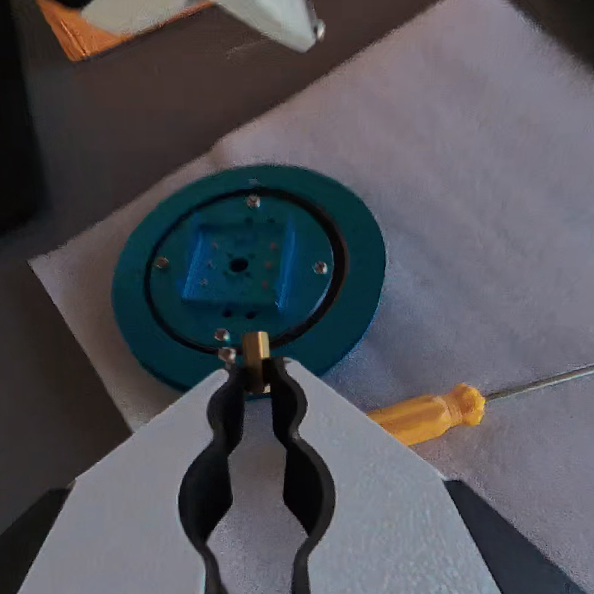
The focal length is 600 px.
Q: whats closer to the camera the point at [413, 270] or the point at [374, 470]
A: the point at [374, 470]
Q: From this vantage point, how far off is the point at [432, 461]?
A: 0.239 metres
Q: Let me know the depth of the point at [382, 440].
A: 0.104 metres
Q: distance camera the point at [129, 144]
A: 0.348 metres
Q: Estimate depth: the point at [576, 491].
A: 0.228 metres
